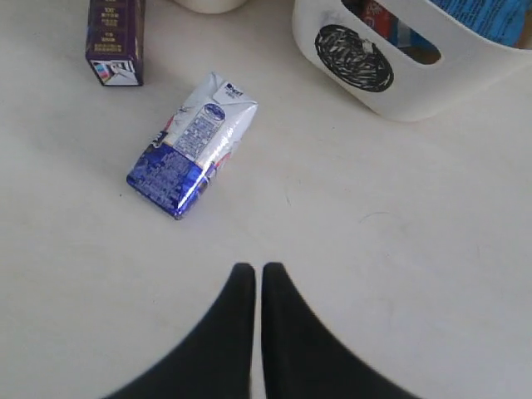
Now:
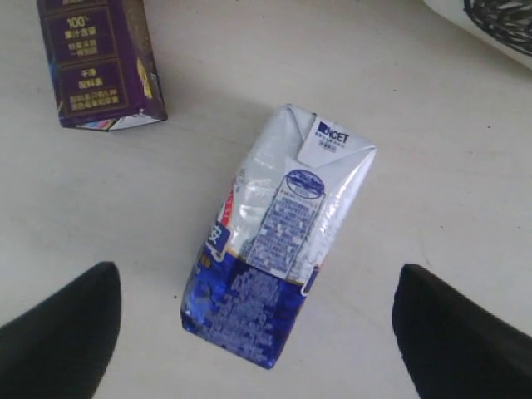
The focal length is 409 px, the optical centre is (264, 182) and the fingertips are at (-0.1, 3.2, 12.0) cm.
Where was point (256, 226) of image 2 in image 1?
[182, 129]
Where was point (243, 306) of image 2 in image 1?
[165, 172]
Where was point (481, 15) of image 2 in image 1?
[325, 57]
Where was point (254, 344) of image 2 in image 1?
[168, 196]
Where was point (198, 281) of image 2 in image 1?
[142, 159]
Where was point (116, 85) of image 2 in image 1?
[122, 43]
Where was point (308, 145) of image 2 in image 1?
[220, 91]
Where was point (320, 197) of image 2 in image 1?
[221, 120]
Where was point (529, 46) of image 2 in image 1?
[349, 77]
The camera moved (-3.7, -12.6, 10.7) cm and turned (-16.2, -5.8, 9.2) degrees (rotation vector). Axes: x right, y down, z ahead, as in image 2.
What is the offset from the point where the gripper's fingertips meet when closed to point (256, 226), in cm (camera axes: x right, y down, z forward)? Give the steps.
In image 1: (182, 129)
Lens distortion: small
Without the rotation = (182, 129) rotated by (16.2, 5.8, -9.2) degrees = (202, 18)
Shift in y = 18 - 226 = -208 px
Pixels from centre = 18 - 182 = -164 px
Depth = (focal length × move down - pixels from centre × move ahead) / shift = (409 × (-12.6) - (-164) × 10.7) / (-208) = (-5153.4 - (-1754.8)) / (-208) = -3398.6 / (-208) = 16.3 cm
Right of the camera = (x - centre x) × depth / focal length = (256 - 264) × 16.3 / 409 = -0.3 cm
Down from the camera = (y - centre y) × depth / focal length = (226 - 182) × 16.3 / 409 = 1.8 cm
Offset = (right, down, depth) - fingertips = (-0.3, 1.8, 16.3) - (-0.1, 3.2, 12.0) = (-0.2, -1.4, 4.3) cm
Between the fingers? no
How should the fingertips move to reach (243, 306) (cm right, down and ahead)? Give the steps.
In image 1: (165, 172)
Lens distortion: small
Without the rotation = (165, 172) rotated by (16.2, 5.8, -9.2) degrees = (195, 68)
Shift in y = 68 - 306 = -238 px
Pixels from centre = 68 - 182 = -114 px
Depth = (focal length × move down - pixels from centre × move ahead) / shift = (409 × (-12.6) - (-114) × 10.7) / (-238) = (-5153.4 - (-1219.8)) / (-238) = -3933.6 / (-238) = 16.5 cm
Right of the camera = (x - centre x) × depth / focal length = (243 - 264) × 16.5 / 409 = -0.8 cm
Down from the camera = (y - centre y) × depth / focal length = (306 - 182) × 16.5 / 409 = 5.0 cm
Offset = (right, down, depth) - fingertips = (-0.8, 5.0, 16.5) - (-0.1, 3.2, 12.0) = (-0.7, 1.8, 4.5) cm
Between the fingers? no
